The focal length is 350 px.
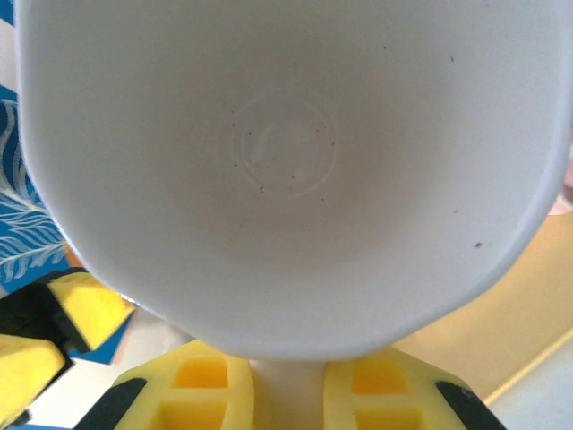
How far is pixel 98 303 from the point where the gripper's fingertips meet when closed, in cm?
18.9

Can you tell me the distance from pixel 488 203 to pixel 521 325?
318 millimetres

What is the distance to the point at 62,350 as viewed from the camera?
248 millimetres

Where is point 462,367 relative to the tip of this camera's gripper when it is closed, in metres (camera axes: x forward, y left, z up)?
(0.234, -0.166, -0.110)

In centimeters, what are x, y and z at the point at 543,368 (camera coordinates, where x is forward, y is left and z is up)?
(28.4, -21.1, -12.5)

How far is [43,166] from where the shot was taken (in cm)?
5.3

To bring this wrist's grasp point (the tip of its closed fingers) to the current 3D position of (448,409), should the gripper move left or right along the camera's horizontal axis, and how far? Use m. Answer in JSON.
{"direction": "right", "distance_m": 0.024}

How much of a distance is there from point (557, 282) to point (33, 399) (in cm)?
38.6

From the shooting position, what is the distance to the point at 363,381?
0.233ft

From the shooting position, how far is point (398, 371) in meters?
0.07

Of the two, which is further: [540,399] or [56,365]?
[540,399]

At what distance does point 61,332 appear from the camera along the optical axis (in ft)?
0.82

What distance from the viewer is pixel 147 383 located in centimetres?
6.2

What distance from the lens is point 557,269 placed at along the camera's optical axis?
306 millimetres

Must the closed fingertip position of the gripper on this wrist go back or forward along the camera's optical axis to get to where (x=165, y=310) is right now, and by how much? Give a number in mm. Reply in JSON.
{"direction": "back", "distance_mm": 40}

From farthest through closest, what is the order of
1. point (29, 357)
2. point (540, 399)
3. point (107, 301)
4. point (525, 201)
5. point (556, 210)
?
point (556, 210) > point (540, 399) > point (107, 301) > point (29, 357) > point (525, 201)

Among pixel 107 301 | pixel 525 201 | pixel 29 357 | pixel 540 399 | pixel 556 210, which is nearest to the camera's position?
pixel 525 201

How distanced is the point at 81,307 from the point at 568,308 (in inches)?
14.82

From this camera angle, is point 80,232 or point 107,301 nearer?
point 80,232

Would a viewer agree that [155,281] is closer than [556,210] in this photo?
Yes

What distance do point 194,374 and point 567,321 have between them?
33.2cm

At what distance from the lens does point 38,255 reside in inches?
25.42

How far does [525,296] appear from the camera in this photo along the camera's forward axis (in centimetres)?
31.5

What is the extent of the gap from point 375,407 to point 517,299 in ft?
1.08

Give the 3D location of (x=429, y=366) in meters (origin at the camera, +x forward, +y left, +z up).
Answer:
(0.069, -0.028, -0.030)

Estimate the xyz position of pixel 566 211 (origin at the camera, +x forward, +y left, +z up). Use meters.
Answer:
(0.318, -0.257, 0.003)

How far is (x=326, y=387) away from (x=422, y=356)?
13.73 inches
